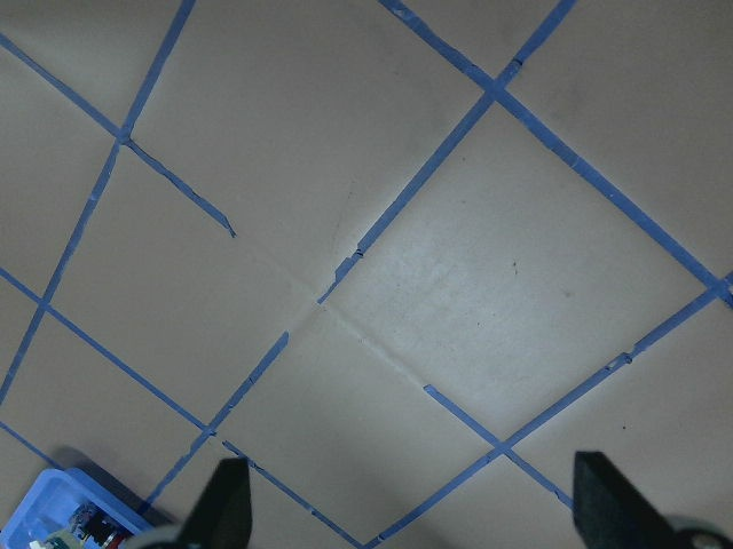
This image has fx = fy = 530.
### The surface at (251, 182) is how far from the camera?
~48.7cm

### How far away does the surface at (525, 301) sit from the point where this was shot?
~47.0cm

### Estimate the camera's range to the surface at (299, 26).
~42.2cm

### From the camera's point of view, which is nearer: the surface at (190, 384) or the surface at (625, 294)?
the surface at (625, 294)

